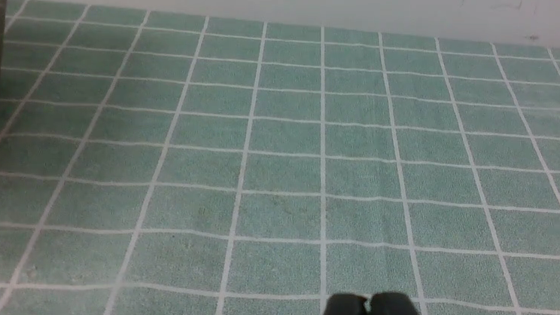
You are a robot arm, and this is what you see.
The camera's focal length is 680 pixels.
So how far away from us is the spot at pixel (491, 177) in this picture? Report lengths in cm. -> 41.4 centimetres
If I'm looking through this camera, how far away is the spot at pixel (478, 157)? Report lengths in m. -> 0.432 metres
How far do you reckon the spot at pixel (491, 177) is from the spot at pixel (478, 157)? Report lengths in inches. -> 0.9 inches
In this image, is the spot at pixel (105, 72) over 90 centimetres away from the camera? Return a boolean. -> false
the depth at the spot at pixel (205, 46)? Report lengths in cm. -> 54.9 centimetres
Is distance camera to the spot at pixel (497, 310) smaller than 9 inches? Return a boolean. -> false
